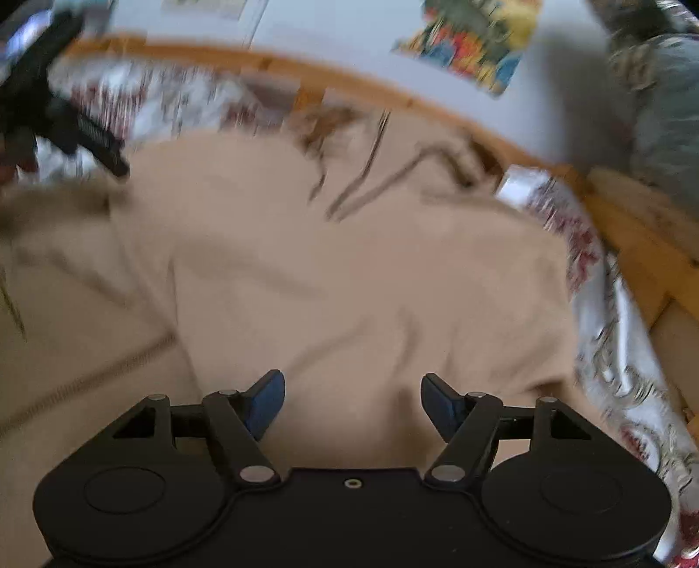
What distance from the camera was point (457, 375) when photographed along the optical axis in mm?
211

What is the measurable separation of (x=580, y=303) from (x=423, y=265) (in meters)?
0.207

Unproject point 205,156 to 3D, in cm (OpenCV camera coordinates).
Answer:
(-18.9, -18.5, 35.1)

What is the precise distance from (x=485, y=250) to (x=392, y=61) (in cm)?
47.2

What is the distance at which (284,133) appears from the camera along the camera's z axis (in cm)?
43.5

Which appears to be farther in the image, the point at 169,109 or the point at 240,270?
the point at 169,109

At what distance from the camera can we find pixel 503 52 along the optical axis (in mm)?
464

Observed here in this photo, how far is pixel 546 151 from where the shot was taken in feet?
1.803

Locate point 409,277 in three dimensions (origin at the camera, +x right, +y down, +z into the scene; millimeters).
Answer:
(49, -23, 291)

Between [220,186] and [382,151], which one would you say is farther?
[382,151]

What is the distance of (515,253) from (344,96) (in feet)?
1.396

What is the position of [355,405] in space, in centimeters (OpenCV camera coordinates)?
(0.0, 5.9, 18.1)

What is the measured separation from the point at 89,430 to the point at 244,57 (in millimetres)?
678

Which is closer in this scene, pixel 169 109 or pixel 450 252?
pixel 450 252

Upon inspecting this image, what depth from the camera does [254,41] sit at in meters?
0.518

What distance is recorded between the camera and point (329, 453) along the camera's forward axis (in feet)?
0.494

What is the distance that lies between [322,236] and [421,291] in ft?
0.358

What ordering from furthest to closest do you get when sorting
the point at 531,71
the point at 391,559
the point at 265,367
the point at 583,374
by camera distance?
1. the point at 531,71
2. the point at 583,374
3. the point at 265,367
4. the point at 391,559

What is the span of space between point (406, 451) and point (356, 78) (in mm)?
594

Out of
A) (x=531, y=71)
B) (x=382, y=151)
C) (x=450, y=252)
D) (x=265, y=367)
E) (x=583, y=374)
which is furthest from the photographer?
(x=531, y=71)

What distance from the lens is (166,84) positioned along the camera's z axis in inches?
16.39

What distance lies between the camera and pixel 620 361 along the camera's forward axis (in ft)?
0.815

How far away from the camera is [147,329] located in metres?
0.175
